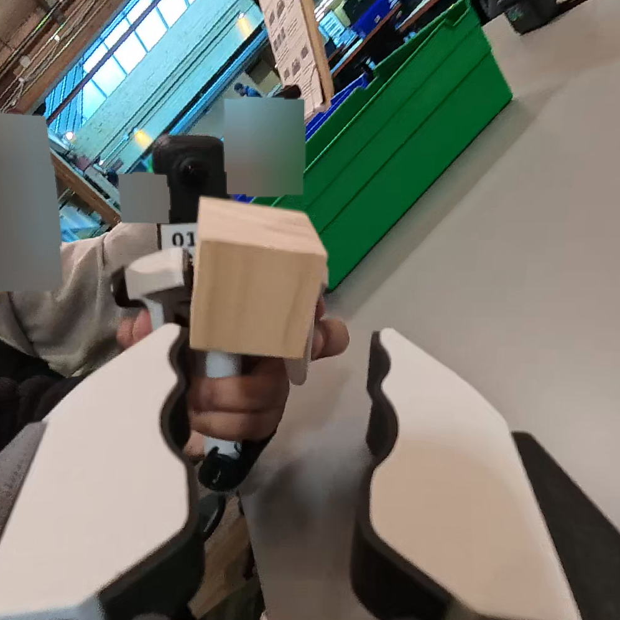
**Question:** The green bin near column 402, row 143 farther than the cube near column 253, row 286 by? No need to be exact.
**Answer:** It's 34 cm farther away.

**Question:** Estimate the camera's range to pixel column 495, row 217. No need to be exact.
**Answer:** About 37 cm from the camera.

**Question:** Pixel column 495, row 217 from the green bin near column 402, row 143, distance? No need to be exact.
**Answer:** Close to 16 cm.

**Question:** What's the range from the camera to pixel column 443, row 431? No need to be exact.
**Answer:** Around 9 cm.

**Question:** Which of pixel column 374, row 281 and pixel column 18, row 360 is the camera farther from?
**Answer:** Pixel column 18, row 360 is the farther one.

**Question:** In terms of distance from the camera, does pixel column 563, row 139 exceed pixel column 447, row 56? True or false?
**Answer:** false

**Question:** From the camera, how far is pixel column 331, row 227? No need to be exact.
**Answer:** About 48 cm.

